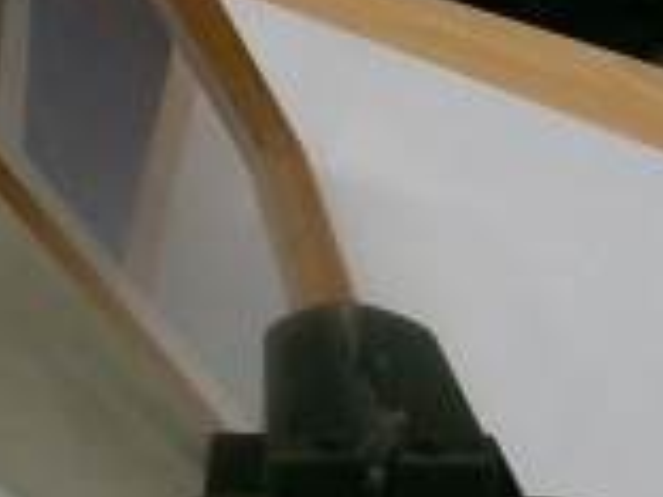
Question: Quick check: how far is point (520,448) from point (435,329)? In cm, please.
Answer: 5.3

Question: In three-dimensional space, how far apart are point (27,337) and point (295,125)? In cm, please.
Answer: 31.7

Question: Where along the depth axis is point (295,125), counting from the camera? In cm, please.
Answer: 39.6

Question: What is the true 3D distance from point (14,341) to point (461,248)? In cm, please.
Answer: 25.7

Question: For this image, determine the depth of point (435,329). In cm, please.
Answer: 29.7

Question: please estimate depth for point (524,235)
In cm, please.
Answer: 33.7

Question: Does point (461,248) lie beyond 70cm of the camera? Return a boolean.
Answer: false

